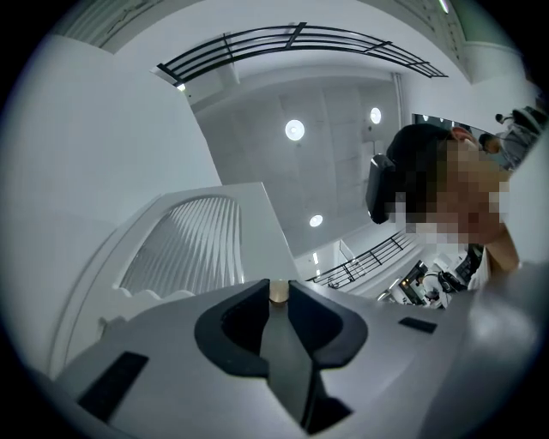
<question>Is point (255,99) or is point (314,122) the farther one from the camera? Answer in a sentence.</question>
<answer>Point (314,122) is further.</answer>
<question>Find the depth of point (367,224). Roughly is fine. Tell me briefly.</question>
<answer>About 20 ft from the camera.</answer>
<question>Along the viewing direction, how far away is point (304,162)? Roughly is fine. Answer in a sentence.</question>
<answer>I'd estimate 15 ft.</answer>
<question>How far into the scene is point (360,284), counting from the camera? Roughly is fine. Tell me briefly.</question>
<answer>About 12 ft.</answer>
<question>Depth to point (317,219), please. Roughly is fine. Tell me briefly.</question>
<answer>Estimated at 15 ft.</answer>
